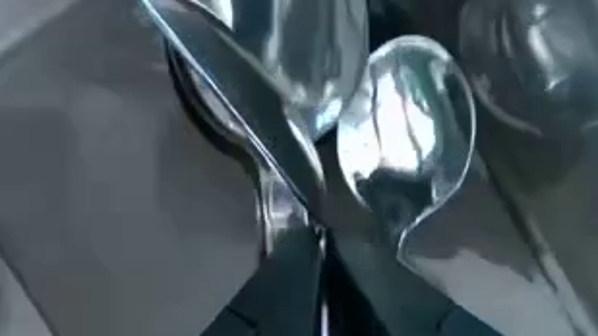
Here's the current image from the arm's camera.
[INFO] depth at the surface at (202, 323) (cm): 17
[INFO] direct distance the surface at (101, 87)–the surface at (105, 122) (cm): 1
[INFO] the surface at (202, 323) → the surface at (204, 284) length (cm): 1
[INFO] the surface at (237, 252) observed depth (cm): 16
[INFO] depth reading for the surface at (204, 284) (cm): 16
